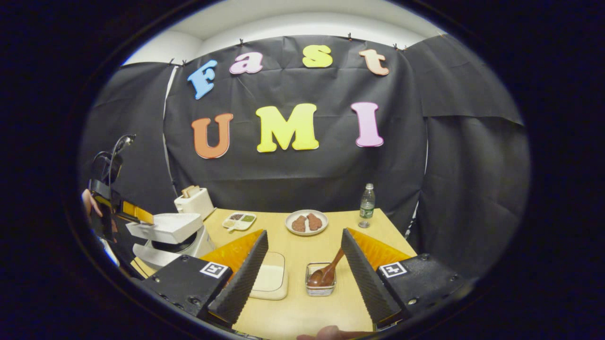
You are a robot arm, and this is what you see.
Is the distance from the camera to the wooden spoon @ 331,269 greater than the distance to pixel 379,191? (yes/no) no
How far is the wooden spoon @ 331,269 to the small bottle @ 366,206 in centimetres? 36.7
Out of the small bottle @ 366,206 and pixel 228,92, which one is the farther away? pixel 228,92
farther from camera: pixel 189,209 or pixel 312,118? pixel 312,118
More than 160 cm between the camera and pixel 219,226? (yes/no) no
